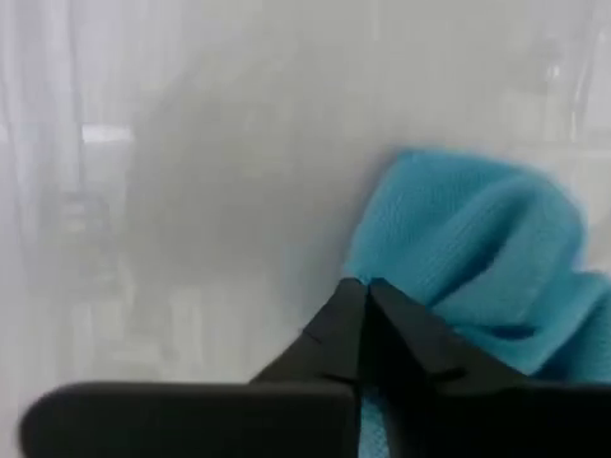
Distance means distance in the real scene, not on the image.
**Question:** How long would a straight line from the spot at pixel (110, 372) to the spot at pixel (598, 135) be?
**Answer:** 21.2 cm

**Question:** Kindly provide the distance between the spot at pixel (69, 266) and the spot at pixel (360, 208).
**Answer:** 9.4 cm

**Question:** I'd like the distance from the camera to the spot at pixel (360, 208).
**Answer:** 14.7 cm

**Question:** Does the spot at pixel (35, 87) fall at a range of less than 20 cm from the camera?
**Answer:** Yep

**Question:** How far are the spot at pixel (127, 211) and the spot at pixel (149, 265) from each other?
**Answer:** 1.8 cm

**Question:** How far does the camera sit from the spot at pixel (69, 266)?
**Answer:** 12.4 cm

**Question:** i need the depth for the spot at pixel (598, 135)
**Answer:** 17.2 cm

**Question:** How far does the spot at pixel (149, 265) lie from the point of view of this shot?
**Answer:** 13.1 cm

